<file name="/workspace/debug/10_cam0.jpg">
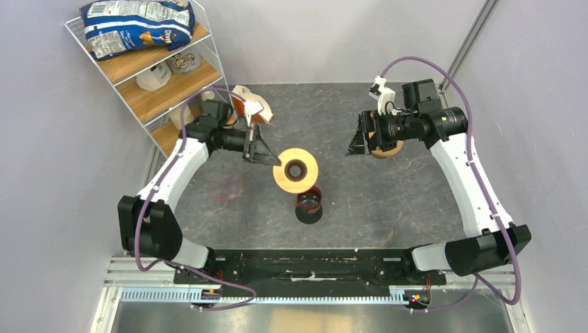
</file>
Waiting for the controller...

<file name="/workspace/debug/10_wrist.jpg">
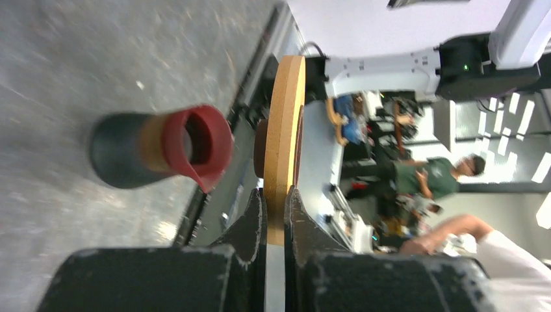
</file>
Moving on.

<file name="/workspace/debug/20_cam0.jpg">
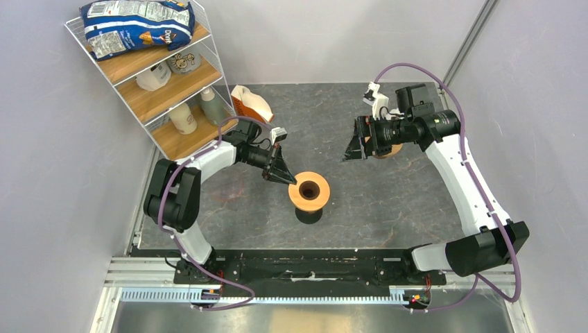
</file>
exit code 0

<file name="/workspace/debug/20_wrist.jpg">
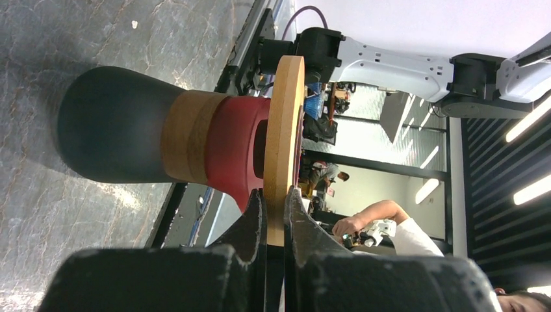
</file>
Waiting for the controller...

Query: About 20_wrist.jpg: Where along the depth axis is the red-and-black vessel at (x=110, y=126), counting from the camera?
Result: 18 centimeters
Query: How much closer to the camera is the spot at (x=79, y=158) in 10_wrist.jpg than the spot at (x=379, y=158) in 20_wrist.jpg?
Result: 413 centimeters
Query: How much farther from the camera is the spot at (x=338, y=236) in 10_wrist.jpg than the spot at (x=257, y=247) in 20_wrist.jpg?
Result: 89 centimeters
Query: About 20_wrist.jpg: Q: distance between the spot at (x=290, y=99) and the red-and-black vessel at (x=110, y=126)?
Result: 12 centimeters
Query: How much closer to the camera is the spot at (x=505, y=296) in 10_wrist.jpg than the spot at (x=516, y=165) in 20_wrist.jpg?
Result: 216 centimeters
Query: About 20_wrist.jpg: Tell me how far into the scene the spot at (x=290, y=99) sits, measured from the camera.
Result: 13 centimeters
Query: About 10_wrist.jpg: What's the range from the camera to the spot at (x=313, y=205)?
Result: 83 centimeters
